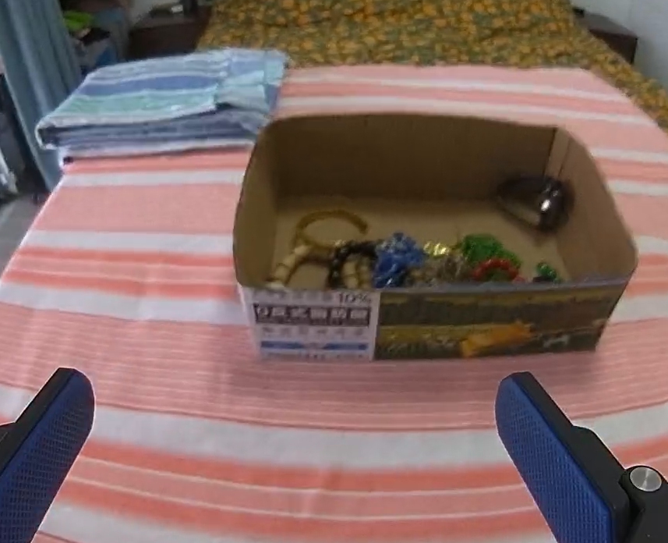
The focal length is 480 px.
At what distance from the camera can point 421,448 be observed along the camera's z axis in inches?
11.94

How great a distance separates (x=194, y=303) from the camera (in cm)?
39.1

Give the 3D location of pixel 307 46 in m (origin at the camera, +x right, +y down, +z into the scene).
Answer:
(-0.089, -0.842, 1.669)

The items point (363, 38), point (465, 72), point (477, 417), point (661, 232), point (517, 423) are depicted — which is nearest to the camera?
point (517, 423)

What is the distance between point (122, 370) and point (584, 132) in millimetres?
646

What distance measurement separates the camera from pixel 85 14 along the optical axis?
5.920 ft

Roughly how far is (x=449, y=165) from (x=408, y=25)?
64.72 inches

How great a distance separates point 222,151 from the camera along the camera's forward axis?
560 millimetres

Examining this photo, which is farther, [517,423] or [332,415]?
[332,415]

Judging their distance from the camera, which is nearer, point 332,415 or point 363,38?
point 332,415

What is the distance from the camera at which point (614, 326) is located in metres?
0.366

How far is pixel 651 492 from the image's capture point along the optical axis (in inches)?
2.57

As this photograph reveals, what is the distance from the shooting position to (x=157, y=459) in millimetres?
292

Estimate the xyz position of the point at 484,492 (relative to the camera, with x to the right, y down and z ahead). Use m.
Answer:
(0.099, 0.143, 0.277)

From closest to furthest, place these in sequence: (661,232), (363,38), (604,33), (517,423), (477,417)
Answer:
(517,423), (477,417), (661,232), (363,38), (604,33)

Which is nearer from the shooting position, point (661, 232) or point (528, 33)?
point (661, 232)

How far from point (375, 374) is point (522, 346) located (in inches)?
4.48

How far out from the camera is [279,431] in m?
0.312

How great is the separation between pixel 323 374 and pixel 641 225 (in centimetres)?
39.0

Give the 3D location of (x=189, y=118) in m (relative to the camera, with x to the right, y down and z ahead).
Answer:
(-0.174, -0.185, 0.543)

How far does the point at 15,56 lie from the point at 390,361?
1.765 m

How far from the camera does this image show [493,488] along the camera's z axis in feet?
0.915

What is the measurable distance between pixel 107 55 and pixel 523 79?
194.7cm
